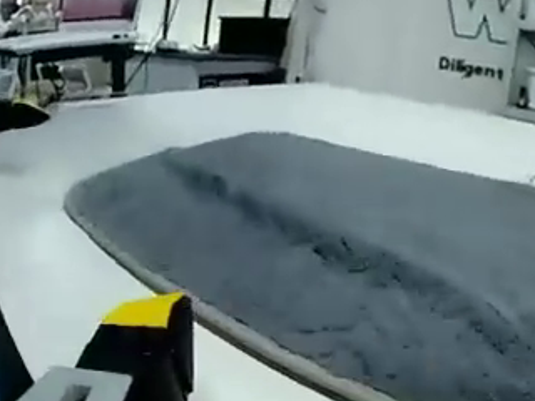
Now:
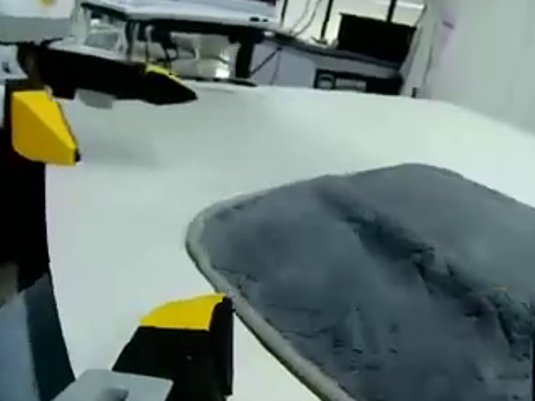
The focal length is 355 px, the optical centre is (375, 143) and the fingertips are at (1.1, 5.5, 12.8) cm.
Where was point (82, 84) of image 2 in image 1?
out of view
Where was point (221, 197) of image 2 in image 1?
[83, 177]
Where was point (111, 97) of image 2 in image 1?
out of view
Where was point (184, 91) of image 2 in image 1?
[41, 113]
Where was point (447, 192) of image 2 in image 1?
[274, 148]
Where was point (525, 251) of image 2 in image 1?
[342, 183]
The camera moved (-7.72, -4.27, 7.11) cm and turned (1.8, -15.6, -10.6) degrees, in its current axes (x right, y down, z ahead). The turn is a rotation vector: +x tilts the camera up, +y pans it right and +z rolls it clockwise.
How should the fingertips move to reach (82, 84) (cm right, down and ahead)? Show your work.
Match in image 1: out of view, so can't triangulate
Estimated depth ≈ 19.7 cm
Right of the camera ≈ -22.2 cm
Down from the camera ≈ -4.5 cm
Offset = (right, down, depth) - fingertips = (-22.2, -4.5, 19.7) - (1.1, 5.5, 12.8) = (-23.3, -10.0, 6.9) cm
Would closing now pinch that exact spot? no
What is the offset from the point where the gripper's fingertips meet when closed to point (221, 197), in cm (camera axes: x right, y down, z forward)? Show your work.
Match in image 1: (83, 177)
Lens distortion: too large to triangulate
Estimated depth ≈ 23.8 cm
Right of the camera ≈ -11.2 cm
Down from the camera ≈ 3.9 cm
Offset = (right, down, depth) - fingertips = (-11.2, 3.9, 23.8) - (1.1, 5.5, 12.8) = (-12.3, -1.6, 11.0) cm
Would closing now pinch that exact spot? no
